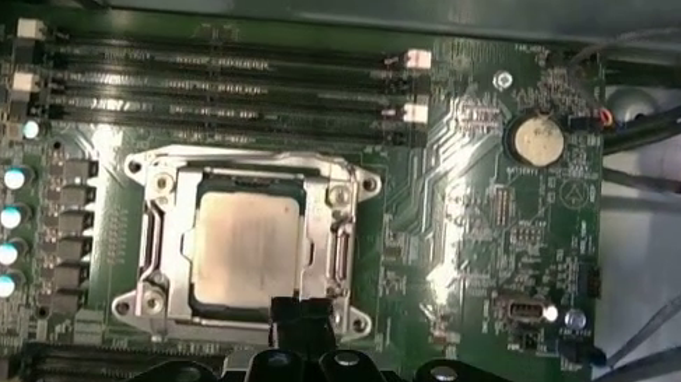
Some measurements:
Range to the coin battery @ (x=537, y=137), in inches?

8.7

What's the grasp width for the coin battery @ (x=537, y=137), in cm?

2.3

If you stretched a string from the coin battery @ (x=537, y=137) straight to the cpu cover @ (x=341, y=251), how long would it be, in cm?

9.0

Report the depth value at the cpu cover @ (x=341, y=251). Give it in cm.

21.5

